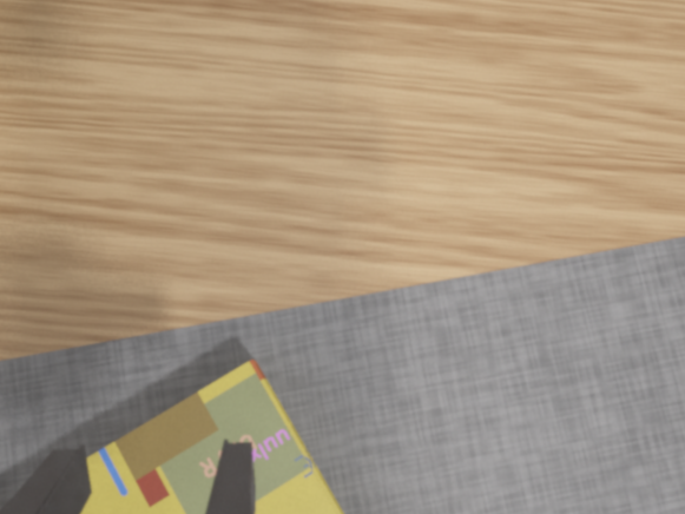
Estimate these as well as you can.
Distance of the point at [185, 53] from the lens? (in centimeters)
22.4 centimeters

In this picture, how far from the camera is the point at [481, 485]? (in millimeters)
204 millimeters

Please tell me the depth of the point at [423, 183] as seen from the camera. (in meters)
0.221 meters

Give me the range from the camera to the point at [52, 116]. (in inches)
8.5 inches

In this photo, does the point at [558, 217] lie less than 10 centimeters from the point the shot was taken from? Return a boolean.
false

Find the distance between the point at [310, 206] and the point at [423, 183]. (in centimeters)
3.8 centimeters

